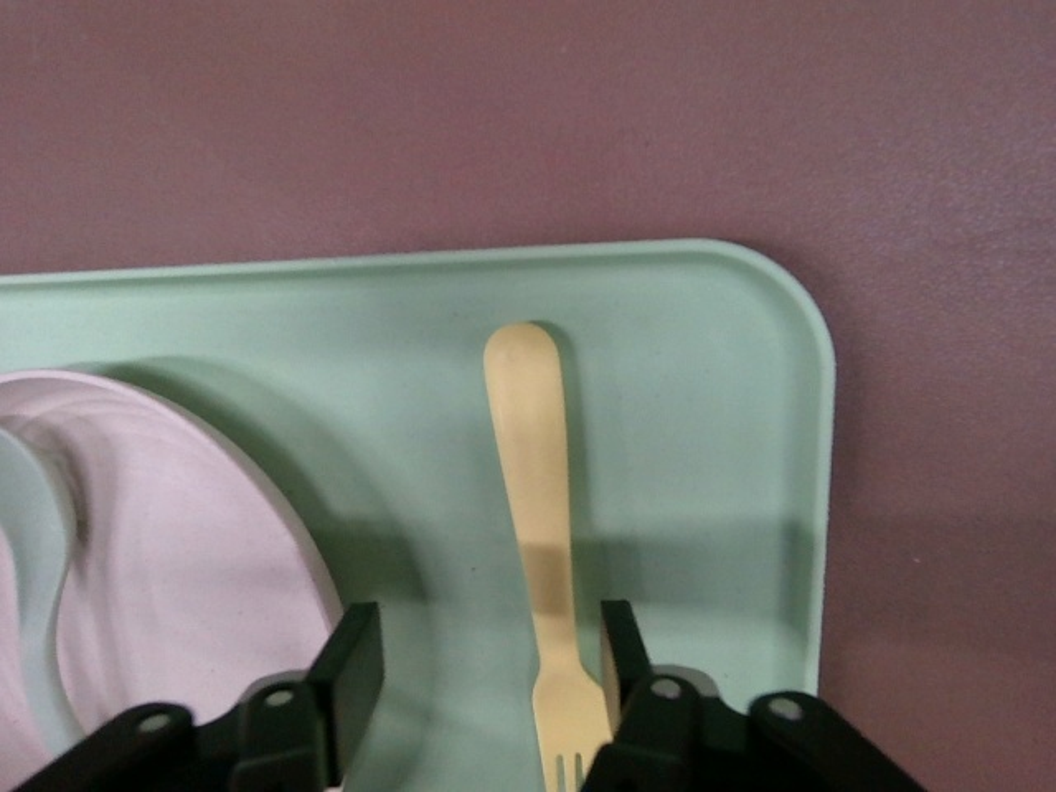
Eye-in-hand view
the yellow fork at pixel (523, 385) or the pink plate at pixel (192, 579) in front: the yellow fork
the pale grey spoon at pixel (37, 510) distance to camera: 227 millimeters
